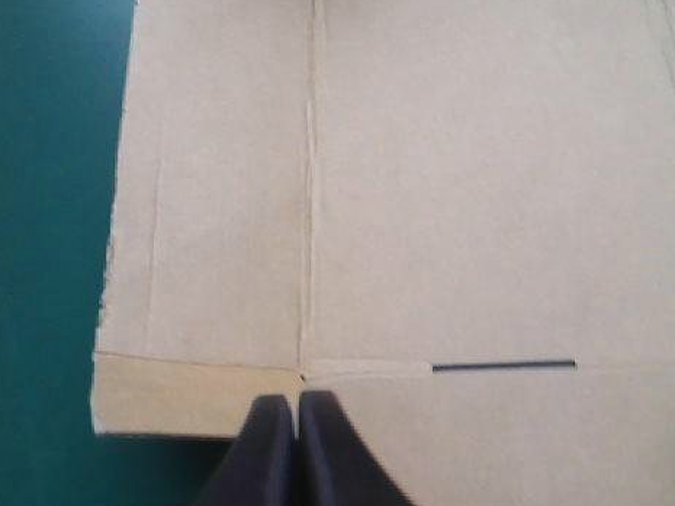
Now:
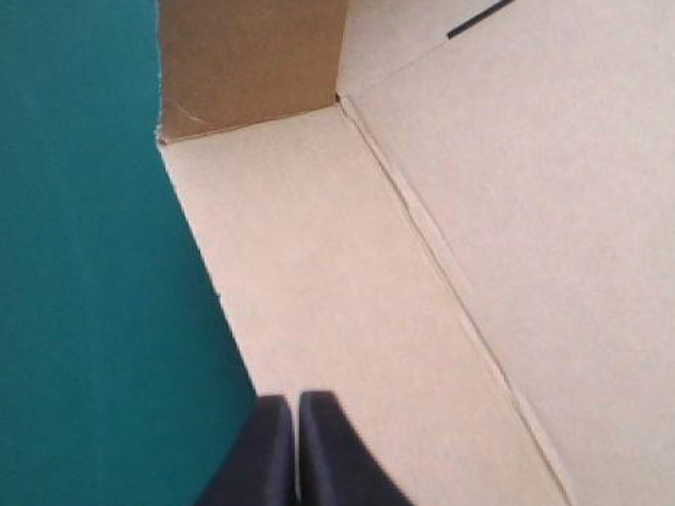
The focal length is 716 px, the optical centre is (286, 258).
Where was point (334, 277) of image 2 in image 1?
[247, 293]
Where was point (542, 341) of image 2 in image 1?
[444, 324]
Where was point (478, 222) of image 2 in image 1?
[373, 228]
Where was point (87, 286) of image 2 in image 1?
[14, 348]
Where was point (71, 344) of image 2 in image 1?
[2, 407]
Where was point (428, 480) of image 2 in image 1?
hidden
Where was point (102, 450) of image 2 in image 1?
out of view
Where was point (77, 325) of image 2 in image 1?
[7, 388]
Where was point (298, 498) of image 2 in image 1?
on the gripper
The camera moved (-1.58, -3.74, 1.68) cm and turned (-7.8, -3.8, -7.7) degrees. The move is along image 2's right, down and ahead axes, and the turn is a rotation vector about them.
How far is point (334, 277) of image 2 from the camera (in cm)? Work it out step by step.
In image 1: (247, 293)
Lens distortion: small
Corrected for the turn = (247, 293) rotated by (7.8, 3.8, 7.7) degrees = (297, 193)
Parallax in y = 193 - 277 = -84 px
Pixels from centre = 193 - 258 = -65 px
Depth = (focal length * move down - pixels from centre * move ahead) / parallax = (716 * (-3.74) - (-65) * 1.68) / (-84) = (-2677.84 - (-109.2)) / (-84) = -2568.64 / (-84) = 30.6 cm
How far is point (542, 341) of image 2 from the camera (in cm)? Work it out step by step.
In image 1: (444, 324)
Lens distortion: small
Corrected for the turn = (444, 324) rotated by (7.8, 3.8, 7.7) degrees = (490, 251)
Parallax in y = 251 - 341 = -90 px
Pixels from centre = 251 - 258 = -7 px
Depth = (focal length * move down - pixels from centre * move ahead) / parallax = (716 * (-3.74) - (-7) * 1.68) / (-90) = (-2677.84 - (-11.76)) / (-90) = -2666.08 / (-90) = 29.6 cm
